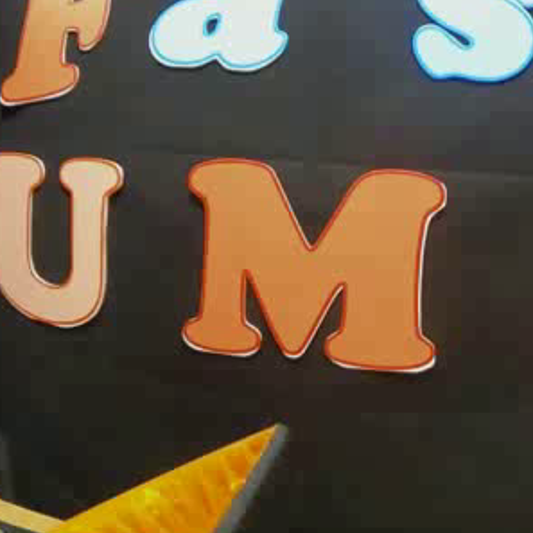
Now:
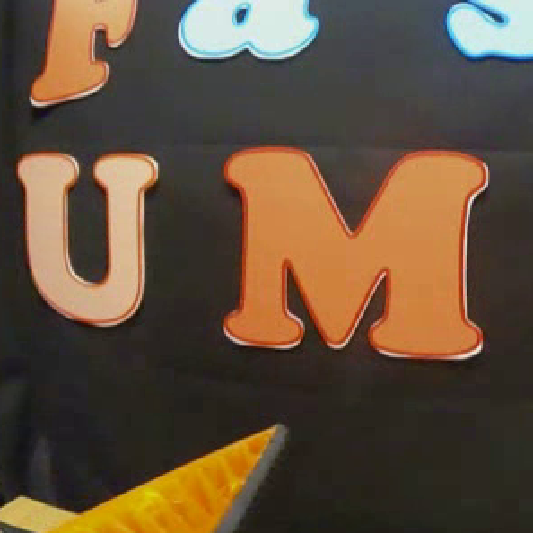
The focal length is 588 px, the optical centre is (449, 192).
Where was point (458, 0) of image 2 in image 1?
[426, 21]
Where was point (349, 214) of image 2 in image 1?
[308, 228]
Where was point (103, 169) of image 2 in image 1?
[68, 172]
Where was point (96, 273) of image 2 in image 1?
[58, 275]
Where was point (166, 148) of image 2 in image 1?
[131, 154]
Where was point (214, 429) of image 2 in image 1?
[171, 432]
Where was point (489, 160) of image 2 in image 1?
[447, 180]
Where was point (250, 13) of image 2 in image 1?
[220, 24]
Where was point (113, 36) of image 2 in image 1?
[85, 40]
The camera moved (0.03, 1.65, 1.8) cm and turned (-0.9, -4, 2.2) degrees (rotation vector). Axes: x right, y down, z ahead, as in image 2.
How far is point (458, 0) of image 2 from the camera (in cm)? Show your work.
Same point in image 1: (426, 21)
Lens distortion: too large to triangulate
Depth by eye ≈ 79.8 cm
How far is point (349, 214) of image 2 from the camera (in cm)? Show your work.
Same point in image 1: (308, 228)
Lens distortion: too large to triangulate
Depth by eye ≈ 77.2 cm
